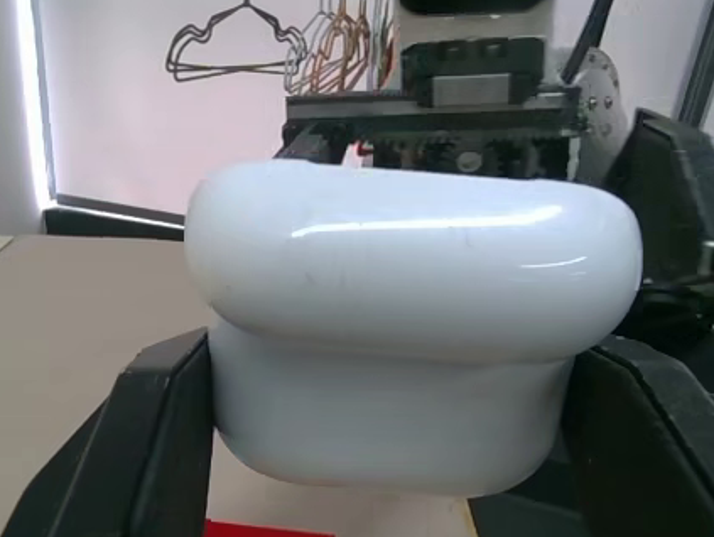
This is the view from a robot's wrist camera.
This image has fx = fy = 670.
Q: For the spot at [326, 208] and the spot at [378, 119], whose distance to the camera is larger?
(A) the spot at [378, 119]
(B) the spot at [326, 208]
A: A
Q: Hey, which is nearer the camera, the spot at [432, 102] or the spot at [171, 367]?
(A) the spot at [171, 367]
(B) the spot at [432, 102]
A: A
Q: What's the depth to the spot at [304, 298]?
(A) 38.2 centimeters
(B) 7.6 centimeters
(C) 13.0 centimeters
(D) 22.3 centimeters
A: B
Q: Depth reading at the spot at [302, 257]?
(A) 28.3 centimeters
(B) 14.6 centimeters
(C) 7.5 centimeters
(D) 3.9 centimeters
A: C
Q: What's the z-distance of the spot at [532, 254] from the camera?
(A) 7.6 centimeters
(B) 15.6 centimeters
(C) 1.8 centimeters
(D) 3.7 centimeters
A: A
